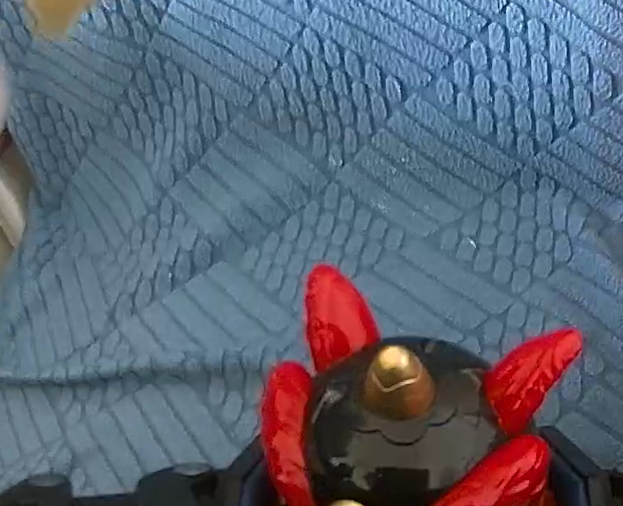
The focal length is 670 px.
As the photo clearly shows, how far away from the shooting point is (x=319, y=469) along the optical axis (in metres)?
0.097

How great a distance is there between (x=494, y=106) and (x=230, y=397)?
0.498ft

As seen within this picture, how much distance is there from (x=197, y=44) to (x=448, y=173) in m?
0.120

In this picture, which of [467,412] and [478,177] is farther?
[478,177]

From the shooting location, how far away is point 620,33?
0.691 feet

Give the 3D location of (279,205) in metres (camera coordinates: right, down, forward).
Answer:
(-0.015, -0.022, 0.313)

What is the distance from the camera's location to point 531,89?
0.241m

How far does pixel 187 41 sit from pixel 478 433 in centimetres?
21.8

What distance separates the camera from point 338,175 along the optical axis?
0.973 ft

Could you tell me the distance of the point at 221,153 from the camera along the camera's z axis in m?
0.307

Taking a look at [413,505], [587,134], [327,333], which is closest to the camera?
[413,505]

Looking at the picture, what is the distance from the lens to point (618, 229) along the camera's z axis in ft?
0.829

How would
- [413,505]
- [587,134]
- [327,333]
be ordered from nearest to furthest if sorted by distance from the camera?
[413,505]
[327,333]
[587,134]

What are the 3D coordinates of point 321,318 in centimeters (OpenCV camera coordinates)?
(0.2, 1.2, 12.1)

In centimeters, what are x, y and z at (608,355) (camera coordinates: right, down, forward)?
(10.6, 3.6, 22.0)

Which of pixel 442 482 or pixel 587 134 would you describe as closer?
pixel 442 482

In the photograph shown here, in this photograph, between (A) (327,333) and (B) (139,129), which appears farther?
(B) (139,129)

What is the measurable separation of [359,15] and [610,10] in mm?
93

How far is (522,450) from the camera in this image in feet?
0.309

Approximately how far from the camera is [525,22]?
22.4 centimetres

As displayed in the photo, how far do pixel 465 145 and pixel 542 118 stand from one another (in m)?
0.035

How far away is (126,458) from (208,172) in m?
0.142

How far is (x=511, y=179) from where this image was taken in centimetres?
26.9
